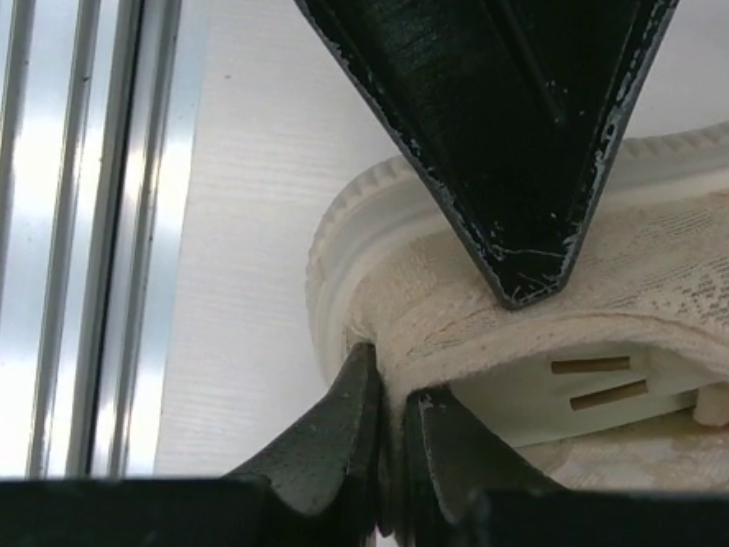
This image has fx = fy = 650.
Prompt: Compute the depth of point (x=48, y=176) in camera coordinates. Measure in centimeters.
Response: I'd say 31.8 cm.

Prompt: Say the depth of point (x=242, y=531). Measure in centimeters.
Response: The depth is 3.2 cm.

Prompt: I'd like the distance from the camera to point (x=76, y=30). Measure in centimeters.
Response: Looks like 31.4 cm.

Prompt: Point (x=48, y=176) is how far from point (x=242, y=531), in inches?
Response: Close to 12.8 in.

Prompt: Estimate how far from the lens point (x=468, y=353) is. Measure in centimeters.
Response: Around 11.3 cm.

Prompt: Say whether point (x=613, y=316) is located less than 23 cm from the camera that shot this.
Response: Yes

